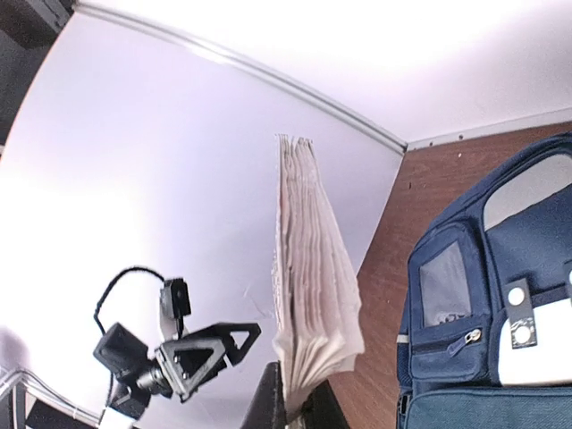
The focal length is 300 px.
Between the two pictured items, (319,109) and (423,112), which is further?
(319,109)

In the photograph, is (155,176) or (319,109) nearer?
(155,176)

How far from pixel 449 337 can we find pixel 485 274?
0.078 meters

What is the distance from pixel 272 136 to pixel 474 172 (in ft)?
1.398

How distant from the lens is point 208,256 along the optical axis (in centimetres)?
63.9

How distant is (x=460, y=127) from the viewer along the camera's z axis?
1.661 ft

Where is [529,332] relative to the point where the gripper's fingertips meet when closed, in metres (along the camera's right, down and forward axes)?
(0.192, 0.043, 0.087)

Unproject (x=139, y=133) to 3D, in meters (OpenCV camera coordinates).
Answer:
(-0.330, -0.173, 0.593)

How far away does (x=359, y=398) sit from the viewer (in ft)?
1.513

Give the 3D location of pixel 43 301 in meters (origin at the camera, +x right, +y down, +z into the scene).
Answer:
(-0.597, 0.215, 0.541)

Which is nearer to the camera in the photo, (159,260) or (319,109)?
(159,260)

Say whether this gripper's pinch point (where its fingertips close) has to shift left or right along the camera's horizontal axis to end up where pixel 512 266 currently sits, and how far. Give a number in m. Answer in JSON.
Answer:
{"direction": "right", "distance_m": 0.190}

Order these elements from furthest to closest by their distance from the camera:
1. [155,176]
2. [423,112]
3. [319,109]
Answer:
[319,109]
[155,176]
[423,112]

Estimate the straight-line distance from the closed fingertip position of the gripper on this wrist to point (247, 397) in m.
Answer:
0.750

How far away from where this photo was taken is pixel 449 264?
0.989 ft

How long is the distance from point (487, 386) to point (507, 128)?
0.393m

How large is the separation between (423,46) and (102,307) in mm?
798

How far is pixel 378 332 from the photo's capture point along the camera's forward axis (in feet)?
1.661

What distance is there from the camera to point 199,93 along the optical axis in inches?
24.49

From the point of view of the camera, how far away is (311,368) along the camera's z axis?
0.224 ft

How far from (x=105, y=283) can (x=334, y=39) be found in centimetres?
67.9

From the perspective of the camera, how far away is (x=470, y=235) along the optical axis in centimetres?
27.1

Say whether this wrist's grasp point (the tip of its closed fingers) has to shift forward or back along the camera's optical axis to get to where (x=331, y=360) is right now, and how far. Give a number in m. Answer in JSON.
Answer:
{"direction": "back", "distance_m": 0.024}

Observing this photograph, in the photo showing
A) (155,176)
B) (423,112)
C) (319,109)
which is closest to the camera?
(423,112)

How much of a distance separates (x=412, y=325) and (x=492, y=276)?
0.135 m

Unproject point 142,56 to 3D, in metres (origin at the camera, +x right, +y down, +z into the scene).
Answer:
(-0.344, -0.363, 0.584)

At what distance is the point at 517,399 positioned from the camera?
161mm
